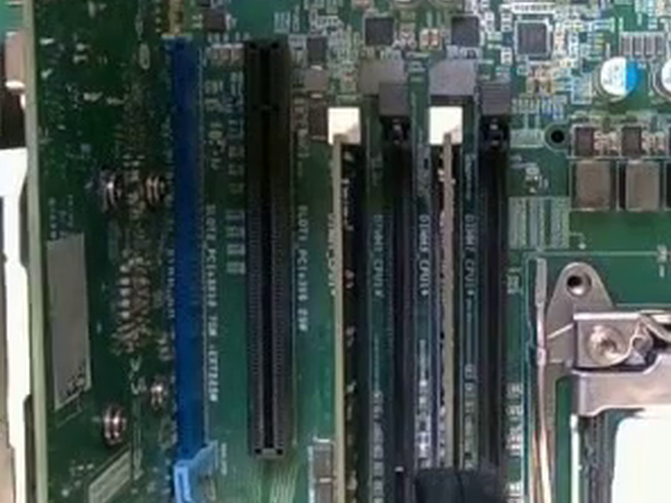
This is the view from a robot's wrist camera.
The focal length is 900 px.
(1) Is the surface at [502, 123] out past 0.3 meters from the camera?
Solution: No.
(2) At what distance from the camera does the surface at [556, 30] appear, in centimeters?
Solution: 19.1 centimeters.
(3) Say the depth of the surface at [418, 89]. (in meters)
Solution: 0.194 meters.
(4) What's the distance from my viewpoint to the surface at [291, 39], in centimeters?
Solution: 19.8 centimeters.
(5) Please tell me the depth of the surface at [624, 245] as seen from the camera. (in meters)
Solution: 0.193 meters.
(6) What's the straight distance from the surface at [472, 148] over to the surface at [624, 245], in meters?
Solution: 0.040 meters.
